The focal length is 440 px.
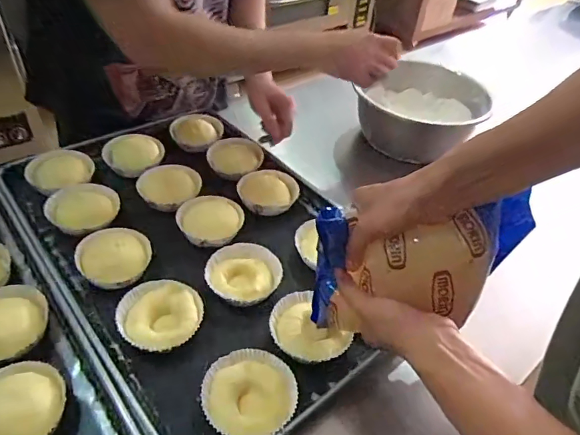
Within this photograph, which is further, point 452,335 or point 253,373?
point 253,373

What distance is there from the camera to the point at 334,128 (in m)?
1.50

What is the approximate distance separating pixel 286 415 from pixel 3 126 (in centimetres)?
205.1

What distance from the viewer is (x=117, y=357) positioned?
0.52 meters

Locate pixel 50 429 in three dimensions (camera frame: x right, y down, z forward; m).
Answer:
(-0.232, 0.205, 0.431)

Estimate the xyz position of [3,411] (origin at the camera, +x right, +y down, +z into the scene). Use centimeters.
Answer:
(-27.8, 18.8, 43.0)

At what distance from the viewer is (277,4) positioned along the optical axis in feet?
8.28

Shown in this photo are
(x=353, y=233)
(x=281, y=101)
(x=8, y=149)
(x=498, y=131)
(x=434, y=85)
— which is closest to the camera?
(x=498, y=131)

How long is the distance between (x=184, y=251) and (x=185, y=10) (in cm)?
38.1

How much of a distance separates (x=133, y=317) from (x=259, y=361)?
16.4cm

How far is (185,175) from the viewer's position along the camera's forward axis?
74.1 centimetres

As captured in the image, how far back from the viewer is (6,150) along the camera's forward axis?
205.9 centimetres

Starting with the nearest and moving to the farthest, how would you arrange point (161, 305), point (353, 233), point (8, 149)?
point (353, 233) < point (161, 305) < point (8, 149)

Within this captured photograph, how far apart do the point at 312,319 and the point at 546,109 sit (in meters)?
0.33

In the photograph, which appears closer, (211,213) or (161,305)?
(161,305)

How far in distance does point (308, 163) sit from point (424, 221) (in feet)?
3.69

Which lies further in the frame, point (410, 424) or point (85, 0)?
point (85, 0)

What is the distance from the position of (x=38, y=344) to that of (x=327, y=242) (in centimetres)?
35.3

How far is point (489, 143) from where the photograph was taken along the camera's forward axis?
0.41m

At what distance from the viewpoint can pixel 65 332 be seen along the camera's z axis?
52.9 cm

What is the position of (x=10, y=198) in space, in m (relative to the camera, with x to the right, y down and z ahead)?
(-0.423, -0.029, 0.673)

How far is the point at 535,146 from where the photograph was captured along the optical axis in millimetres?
394

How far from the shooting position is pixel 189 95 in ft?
2.79
